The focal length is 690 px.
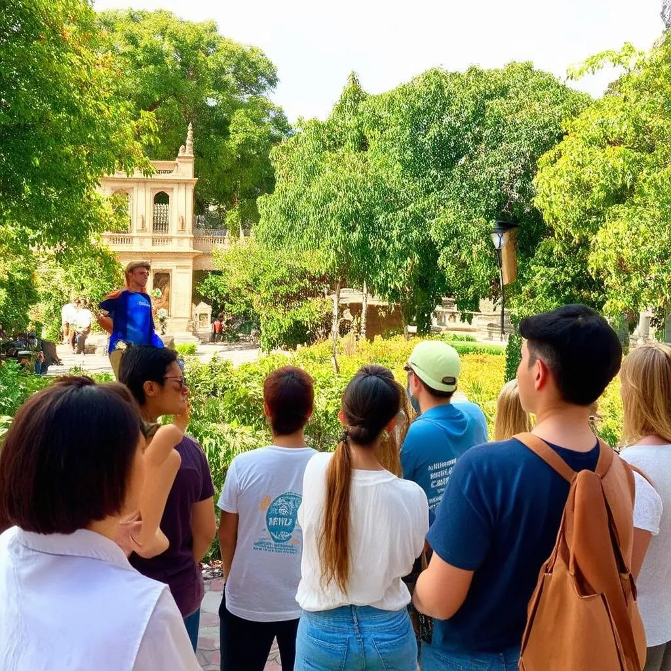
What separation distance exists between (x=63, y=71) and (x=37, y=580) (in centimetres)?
820

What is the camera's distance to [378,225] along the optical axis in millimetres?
17938

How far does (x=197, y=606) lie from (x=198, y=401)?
5943 mm

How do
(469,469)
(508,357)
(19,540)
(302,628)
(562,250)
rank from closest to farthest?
(19,540), (469,469), (302,628), (508,357), (562,250)

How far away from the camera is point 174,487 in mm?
2262

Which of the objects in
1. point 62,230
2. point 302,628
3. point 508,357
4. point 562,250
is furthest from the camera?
point 562,250

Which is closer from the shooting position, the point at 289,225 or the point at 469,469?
the point at 469,469

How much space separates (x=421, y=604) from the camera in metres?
1.69

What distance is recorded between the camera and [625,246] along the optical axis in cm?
1147

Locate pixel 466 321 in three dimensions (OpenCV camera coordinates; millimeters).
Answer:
(5333, -575, 28281)

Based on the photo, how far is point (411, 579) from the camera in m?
2.36

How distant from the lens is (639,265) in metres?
11.4

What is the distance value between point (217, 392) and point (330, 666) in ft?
22.9

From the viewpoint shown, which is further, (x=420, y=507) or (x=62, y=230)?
(x=62, y=230)

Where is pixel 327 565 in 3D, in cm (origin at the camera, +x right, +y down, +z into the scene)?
(-2, 66, 197)

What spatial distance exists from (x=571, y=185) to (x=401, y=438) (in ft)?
36.5

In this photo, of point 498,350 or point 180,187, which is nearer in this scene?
point 498,350

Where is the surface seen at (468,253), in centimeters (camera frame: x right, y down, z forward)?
(326, -202, 1705)

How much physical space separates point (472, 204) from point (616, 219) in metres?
5.54

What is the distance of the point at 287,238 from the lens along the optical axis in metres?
18.9

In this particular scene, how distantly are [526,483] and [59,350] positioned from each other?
81.5ft

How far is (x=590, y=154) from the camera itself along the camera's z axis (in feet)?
40.2

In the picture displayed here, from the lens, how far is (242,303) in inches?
1037
